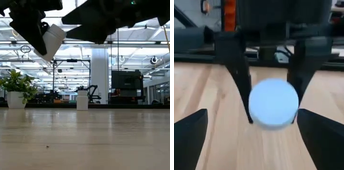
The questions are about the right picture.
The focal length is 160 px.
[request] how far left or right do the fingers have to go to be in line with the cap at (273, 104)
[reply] The side-to-side move that centers the gripper on the cap at (273, 104) is 1.5 centimeters to the right.
